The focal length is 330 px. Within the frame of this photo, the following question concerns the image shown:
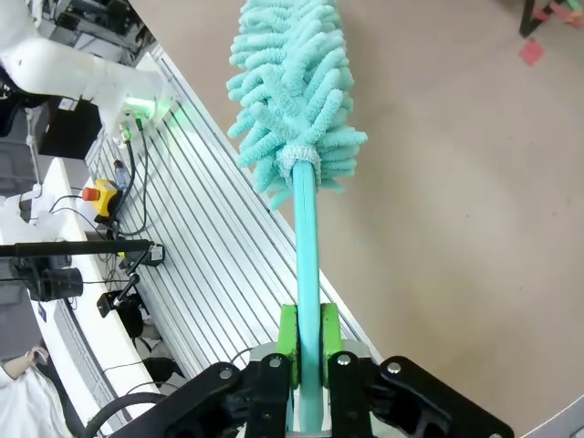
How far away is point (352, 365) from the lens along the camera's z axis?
10.1cm

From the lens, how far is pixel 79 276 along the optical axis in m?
0.744

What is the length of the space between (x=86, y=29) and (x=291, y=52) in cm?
225.3

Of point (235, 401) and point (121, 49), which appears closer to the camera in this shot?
point (235, 401)

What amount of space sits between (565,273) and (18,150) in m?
4.315

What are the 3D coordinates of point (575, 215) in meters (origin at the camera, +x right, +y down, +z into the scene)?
(0.318, -0.011, 0.268)

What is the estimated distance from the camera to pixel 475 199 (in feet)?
1.069

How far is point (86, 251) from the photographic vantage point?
0.477 meters

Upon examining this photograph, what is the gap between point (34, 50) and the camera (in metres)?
0.398

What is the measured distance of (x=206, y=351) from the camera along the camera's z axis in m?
0.686

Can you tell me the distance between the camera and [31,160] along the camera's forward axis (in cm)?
285.9

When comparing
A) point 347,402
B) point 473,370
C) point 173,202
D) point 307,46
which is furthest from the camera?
point 173,202

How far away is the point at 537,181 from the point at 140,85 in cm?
80.5

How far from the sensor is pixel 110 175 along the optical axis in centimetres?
83.5

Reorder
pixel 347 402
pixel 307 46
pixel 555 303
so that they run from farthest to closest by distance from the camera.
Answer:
pixel 555 303 > pixel 307 46 > pixel 347 402

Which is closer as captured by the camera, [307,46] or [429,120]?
[307,46]

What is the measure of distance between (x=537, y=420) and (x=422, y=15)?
0.543 metres

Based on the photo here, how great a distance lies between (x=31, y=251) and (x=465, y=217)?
0.594 meters

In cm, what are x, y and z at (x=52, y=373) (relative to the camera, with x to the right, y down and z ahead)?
(-98.5, 61.4, 100.7)

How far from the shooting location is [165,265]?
2.409 feet

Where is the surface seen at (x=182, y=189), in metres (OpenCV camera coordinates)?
(-0.242, -0.080, 0.706)

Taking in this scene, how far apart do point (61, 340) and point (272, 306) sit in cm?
74.9

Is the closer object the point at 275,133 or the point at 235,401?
the point at 235,401
